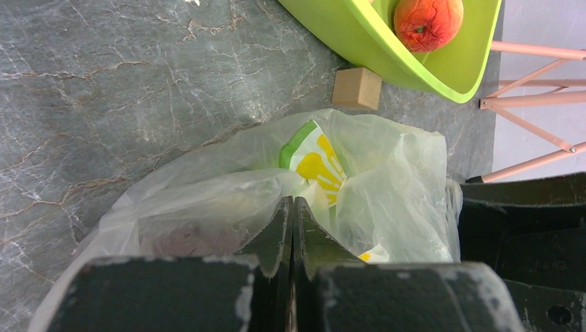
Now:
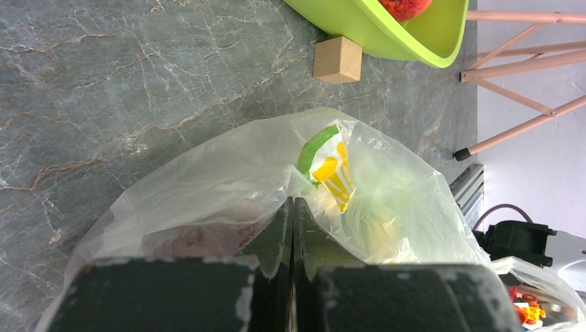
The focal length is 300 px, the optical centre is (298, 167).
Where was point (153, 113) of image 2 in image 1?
[176, 135]
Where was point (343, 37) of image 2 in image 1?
[365, 67]
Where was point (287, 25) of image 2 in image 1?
[310, 52]
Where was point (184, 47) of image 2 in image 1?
[211, 73]
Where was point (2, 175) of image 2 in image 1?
[36, 190]
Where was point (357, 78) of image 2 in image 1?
[374, 107]
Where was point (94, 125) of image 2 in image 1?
[121, 146]
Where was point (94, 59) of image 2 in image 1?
[127, 85]
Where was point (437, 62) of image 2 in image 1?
[456, 98]
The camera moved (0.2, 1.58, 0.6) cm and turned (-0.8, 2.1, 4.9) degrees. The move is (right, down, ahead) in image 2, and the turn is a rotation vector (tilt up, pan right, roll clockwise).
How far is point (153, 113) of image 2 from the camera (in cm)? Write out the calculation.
Same point in image 1: (176, 135)
Lens distortion: small
With the camera's turn undone = (176, 135) rotated by (0.8, -2.1, -4.9) degrees = (160, 141)
Disparity in y = 141 − 113 = 28 px
Pixels from centre = 141 − 167 = -26 px
Depth = (focal length × move down − pixels from centre × move ahead) ÷ disparity = (300 × 1.58 − (-26) × 0.6) ÷ 28 = (474 − (-15.6)) ÷ 28 = 489.6 ÷ 28 = 17.5 cm
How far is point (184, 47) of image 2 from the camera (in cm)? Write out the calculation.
Same point in image 1: (211, 73)
Lens distortion: small
With the camera's turn undone = (211, 73) rotated by (0.8, -2.1, -4.9) degrees = (190, 76)
Disparity in y = 76 − 47 = 29 px
Pixels from centre = 76 − 167 = -91 px
Depth = (focal length × move down − pixels from centre × move ahead) ÷ disparity = (300 × 1.58 − (-91) × 0.6) ÷ 29 = (474 − (-54.6)) ÷ 29 = 528.6 ÷ 29 = 18.2 cm
